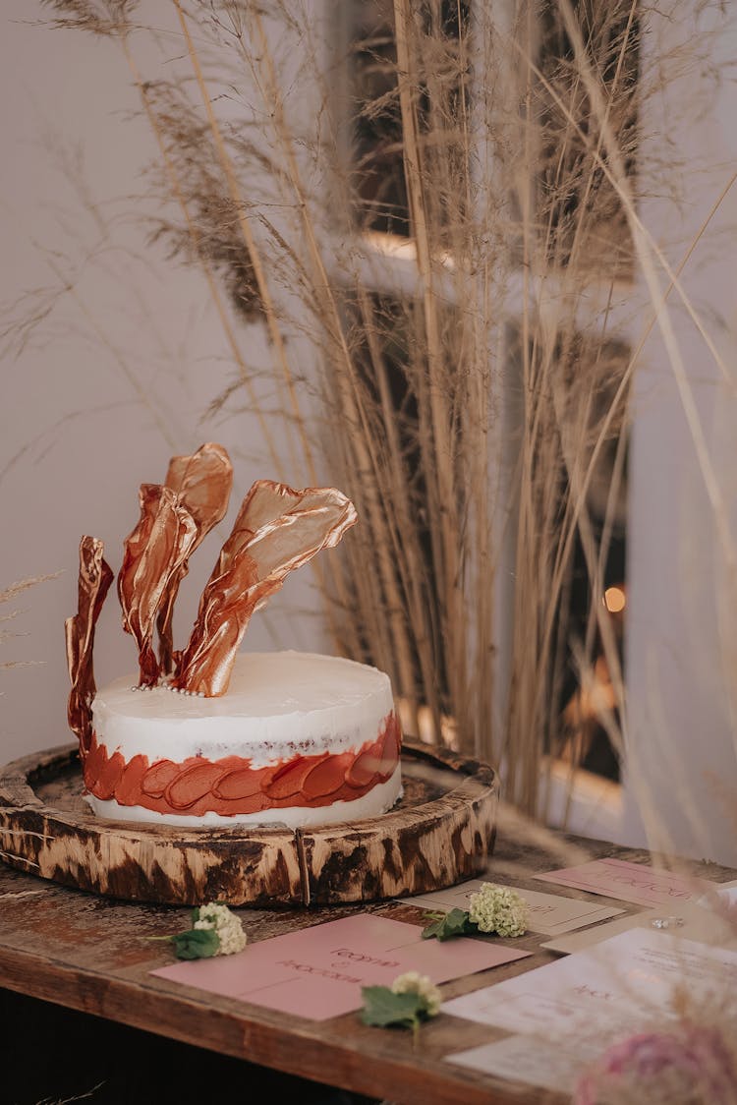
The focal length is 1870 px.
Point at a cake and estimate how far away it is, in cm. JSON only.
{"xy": [215, 688], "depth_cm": 120.1}
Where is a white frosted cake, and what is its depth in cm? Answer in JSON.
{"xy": [250, 747], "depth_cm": 115.6}
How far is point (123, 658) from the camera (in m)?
1.552
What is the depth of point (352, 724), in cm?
118.4
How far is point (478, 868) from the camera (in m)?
1.203
